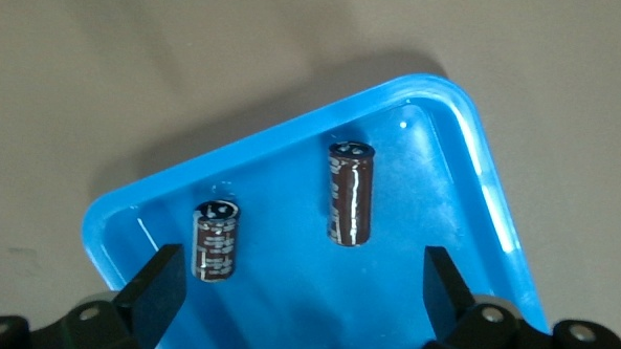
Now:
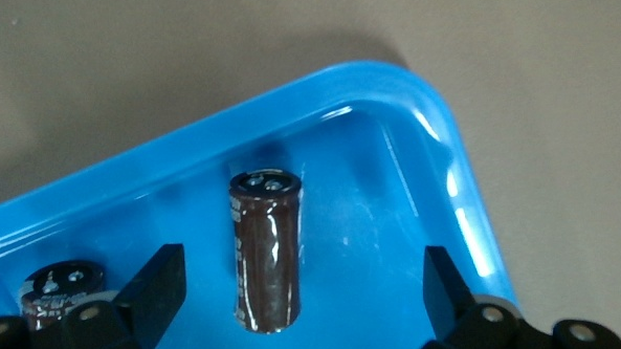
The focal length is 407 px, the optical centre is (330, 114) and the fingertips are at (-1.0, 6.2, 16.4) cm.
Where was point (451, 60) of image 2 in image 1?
[475, 69]
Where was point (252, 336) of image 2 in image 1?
[340, 248]
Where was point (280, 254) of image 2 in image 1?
[360, 196]
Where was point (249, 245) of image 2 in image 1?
[342, 189]
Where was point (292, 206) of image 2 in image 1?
[369, 166]
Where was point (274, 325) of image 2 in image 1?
[354, 242]
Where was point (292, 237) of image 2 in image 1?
[368, 186]
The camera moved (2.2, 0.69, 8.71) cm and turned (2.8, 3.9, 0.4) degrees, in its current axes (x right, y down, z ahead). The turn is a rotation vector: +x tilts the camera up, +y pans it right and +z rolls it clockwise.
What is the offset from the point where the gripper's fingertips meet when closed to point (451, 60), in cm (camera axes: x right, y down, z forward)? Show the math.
Match in image 1: (475, 69)
Lens distortion: small
With the camera's turn undone = (475, 69) rotated by (-2.8, -3.9, -0.4) degrees = (444, 89)
Shift in y = 89 - 60 = 29 px
Pixels from centre = 89 - 114 = -25 px
Depth = (focal length * move down - pixels from centre * move ahead) / shift = (407 * 0.69 - (-25) * 8.71) / 29 = (280.83 - (-217.75)) / 29 = 498.58 / 29 = 17.2 cm
Right of the camera = (x - centre x) * depth / focal length = (451 - 330) * 17.2 / 407 = 5.1 cm
Down from the camera = (y - centre y) * depth / focal length = (60 - 114) * 17.2 / 407 = -2.3 cm
Offset = (right, down, depth) - fingertips = (5.1, -2.3, 17.2) - (-1.0, 6.2, 16.4) = (6.1, -8.5, 0.8) cm
Between the fingers? no
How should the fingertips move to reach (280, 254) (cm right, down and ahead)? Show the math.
Match in image 1: (360, 196)
Lens distortion: small
With the camera's turn undone = (360, 196) rotated by (-2.8, -3.9, -0.4) degrees = (333, 217)
Shift in x = 333 - 280 = 53 px
Pixels from centre = 333 - 330 = 3 px
Depth = (focal length * move right - pixels from centre * move ahead) / shift = (407 * 2.2 - 3 * 8.71) / 53 = (895.4 - 26.13) / 53 = 869.27 / 53 = 16.4 cm
Right of the camera = (x - centre x) * depth / focal length = (280 - 330) * 16.4 / 407 = -2.0 cm
Down from the camera = (y - centre y) * depth / focal length = (254 - 114) * 16.4 / 407 = 5.6 cm
Offset = (right, down, depth) - fingertips = (-2.0, 5.6, 16.4) - (-1.0, 6.2, 16.4) = (-1.0, -0.6, 0.0) cm
Between the fingers? yes
